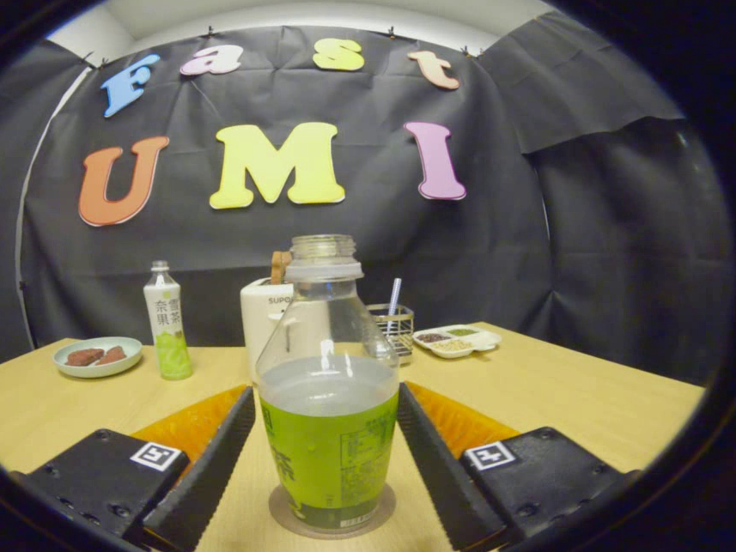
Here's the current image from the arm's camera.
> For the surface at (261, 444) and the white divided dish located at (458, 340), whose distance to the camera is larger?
The white divided dish located at (458, 340).
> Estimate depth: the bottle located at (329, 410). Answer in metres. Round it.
0.10 m.
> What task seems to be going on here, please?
The gripper seems to be grasping or positioning itself around an open bottle with a green label.
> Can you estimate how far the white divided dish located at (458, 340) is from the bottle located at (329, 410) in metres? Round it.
0.48 m.
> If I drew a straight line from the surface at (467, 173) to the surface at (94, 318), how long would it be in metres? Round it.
1.20 m.
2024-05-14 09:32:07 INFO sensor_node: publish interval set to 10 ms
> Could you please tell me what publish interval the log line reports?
10 ms
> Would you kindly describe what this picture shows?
A wide-angle view of a light wooden table with bottles, dishes, a white appliance and a wire holder, with black gripper jaws in the foreground and colorful letters on a black backdrop.
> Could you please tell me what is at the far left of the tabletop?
It is a pale round plate with reddish-brown pieces of what looks like food on it.
